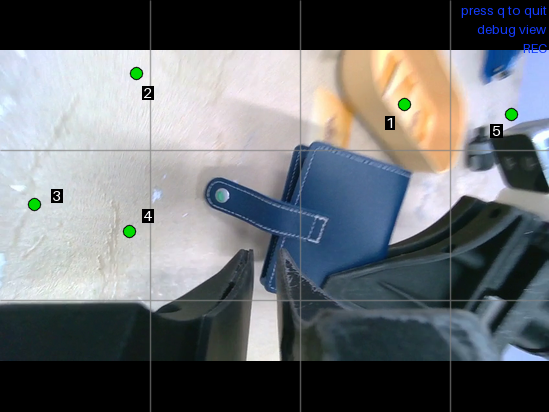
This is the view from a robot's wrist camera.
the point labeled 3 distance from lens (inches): 5.5
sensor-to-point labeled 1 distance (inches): 12.4
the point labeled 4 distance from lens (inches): 6.6
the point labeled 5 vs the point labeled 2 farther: point labeled 5
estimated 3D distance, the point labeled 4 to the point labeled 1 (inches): 12.1
